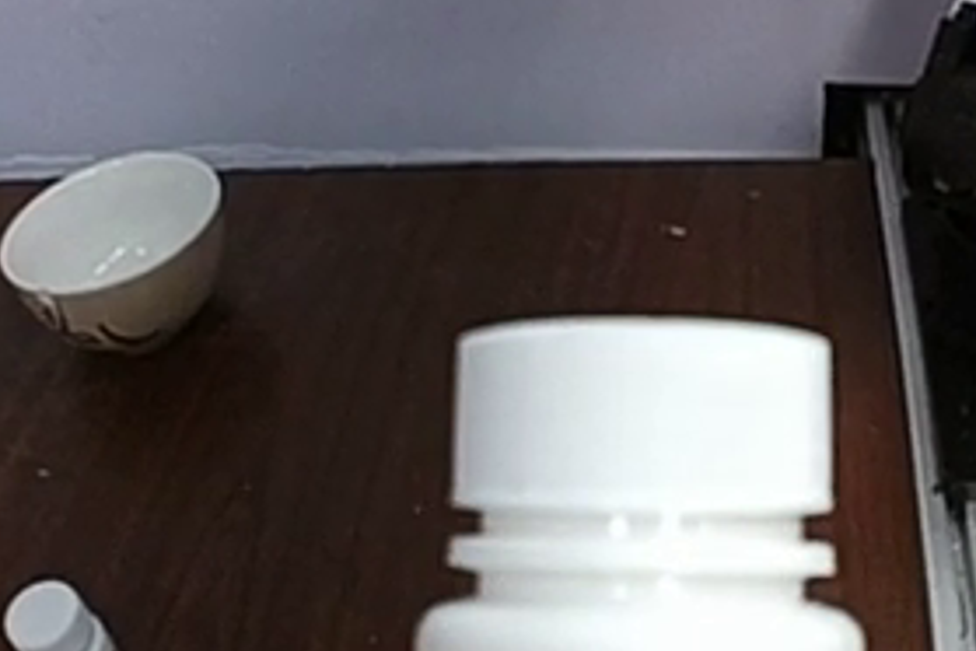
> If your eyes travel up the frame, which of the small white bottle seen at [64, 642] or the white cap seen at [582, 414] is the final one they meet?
The white cap.
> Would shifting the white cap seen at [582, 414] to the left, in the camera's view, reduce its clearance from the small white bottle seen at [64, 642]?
Yes.
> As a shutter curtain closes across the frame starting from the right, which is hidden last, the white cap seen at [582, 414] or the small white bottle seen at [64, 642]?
The small white bottle.
